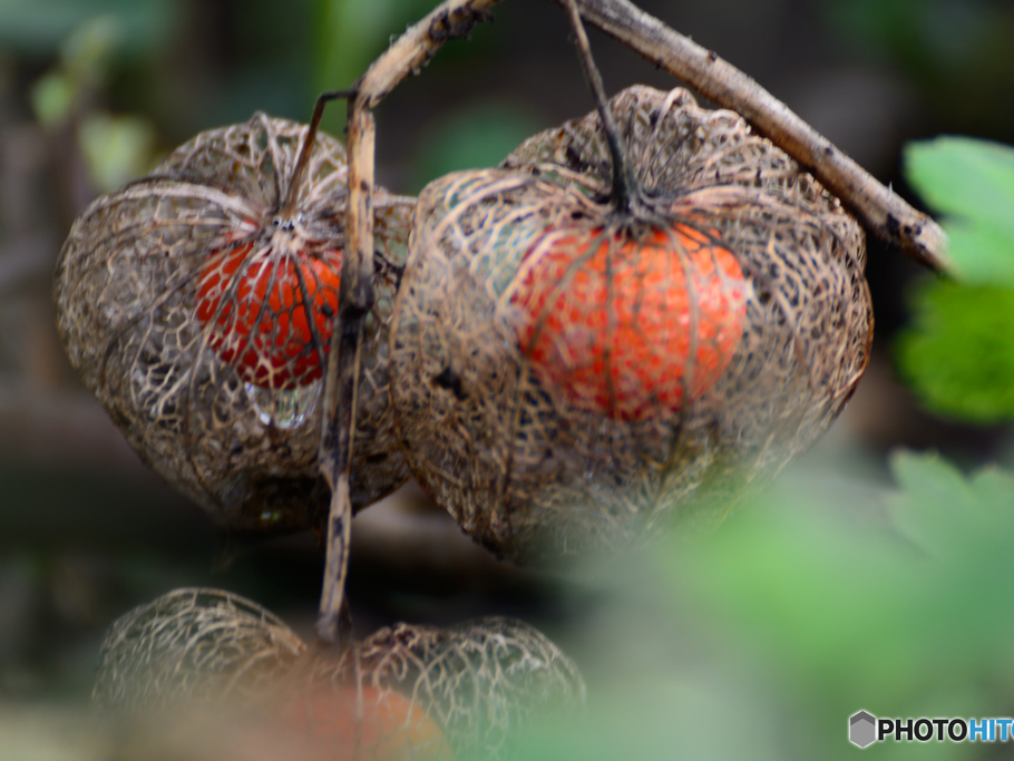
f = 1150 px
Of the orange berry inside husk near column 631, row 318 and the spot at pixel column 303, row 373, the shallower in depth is the orange berry inside husk near column 631, row 318.
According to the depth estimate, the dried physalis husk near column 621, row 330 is 9.5 cm from the camera.
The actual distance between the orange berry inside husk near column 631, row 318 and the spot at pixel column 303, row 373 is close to 3.8 cm.
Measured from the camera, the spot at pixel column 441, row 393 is 9.8 cm away.
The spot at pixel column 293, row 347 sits 11.7 cm from the camera.
